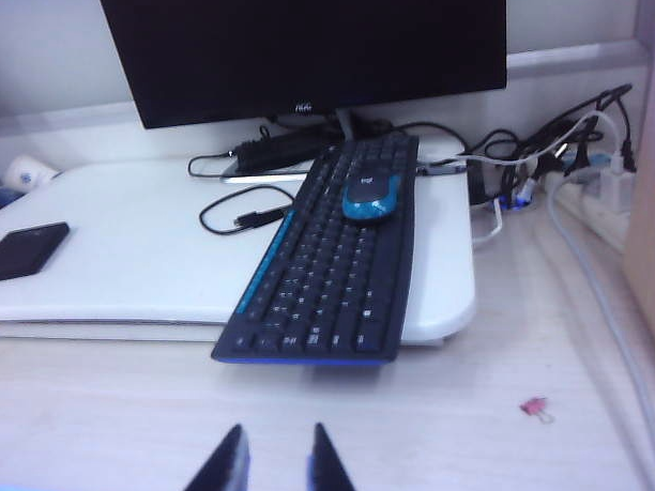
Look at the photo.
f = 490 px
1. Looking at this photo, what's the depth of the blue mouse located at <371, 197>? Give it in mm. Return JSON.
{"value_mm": 477}
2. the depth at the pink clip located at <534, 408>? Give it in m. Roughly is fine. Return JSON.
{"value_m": 0.37}
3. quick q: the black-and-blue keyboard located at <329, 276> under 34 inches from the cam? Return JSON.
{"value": true}
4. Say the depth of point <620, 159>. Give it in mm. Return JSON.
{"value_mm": 518}
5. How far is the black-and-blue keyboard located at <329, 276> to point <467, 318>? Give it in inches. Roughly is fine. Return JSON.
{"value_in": 5}
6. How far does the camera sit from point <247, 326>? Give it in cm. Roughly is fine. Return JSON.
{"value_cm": 39}
